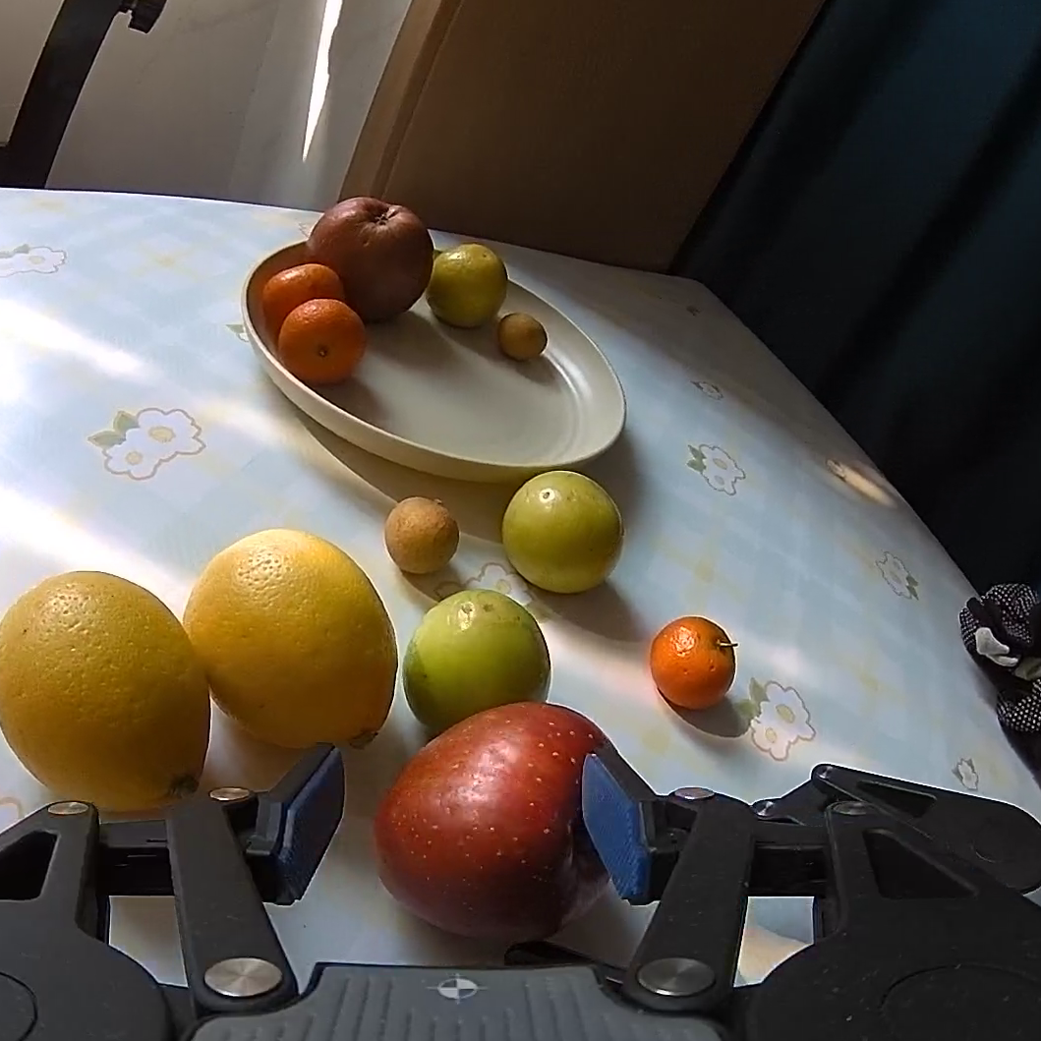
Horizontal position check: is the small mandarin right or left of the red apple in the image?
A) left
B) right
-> B)
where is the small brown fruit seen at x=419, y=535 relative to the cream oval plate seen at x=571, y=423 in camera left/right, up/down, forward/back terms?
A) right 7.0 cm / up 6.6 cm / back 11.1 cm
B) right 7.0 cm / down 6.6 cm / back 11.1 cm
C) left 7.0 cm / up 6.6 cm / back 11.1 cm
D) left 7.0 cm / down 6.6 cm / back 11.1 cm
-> D)
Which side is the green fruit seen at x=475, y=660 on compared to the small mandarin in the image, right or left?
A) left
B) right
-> A)
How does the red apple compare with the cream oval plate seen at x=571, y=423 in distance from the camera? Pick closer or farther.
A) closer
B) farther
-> A)
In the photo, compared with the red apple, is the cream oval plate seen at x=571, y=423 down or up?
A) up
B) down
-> A)
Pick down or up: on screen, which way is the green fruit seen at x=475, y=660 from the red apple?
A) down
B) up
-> B)
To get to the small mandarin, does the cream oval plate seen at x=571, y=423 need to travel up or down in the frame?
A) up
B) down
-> B)
